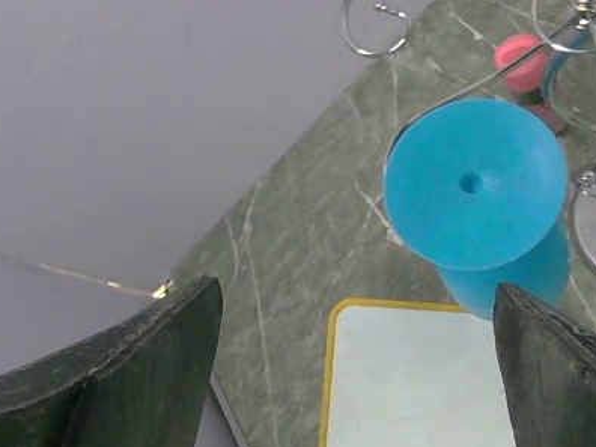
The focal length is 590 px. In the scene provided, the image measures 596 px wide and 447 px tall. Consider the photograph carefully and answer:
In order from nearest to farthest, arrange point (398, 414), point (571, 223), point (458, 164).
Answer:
point (458, 164) → point (398, 414) → point (571, 223)

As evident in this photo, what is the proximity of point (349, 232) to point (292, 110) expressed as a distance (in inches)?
6.91

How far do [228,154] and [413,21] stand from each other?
28.3 cm

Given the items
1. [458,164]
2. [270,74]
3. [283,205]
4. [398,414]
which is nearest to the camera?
[458,164]

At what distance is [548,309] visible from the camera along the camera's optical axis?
4.60 inches

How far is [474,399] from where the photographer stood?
46.4 centimetres

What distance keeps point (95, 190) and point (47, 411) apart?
64.6 cm

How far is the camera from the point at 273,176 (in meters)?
0.777

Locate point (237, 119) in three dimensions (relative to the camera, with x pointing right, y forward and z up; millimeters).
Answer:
(-71, 709, 123)

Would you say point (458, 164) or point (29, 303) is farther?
point (29, 303)

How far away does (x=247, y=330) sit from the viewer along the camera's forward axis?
72.1 cm

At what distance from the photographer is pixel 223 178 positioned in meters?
0.765

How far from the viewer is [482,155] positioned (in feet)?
0.788

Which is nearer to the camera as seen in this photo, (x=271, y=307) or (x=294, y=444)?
(x=294, y=444)

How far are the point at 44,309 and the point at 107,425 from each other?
2.058 ft

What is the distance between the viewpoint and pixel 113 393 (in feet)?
0.303

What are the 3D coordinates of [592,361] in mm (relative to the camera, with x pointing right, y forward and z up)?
(46, 88, -22)

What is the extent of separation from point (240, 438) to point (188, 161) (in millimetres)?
328

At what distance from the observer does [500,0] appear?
25.79 inches

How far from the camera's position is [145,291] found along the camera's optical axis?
836mm

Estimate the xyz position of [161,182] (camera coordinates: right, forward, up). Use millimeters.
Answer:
(-161, 725, 49)

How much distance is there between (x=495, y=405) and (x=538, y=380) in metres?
0.389

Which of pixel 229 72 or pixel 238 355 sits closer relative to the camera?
pixel 229 72
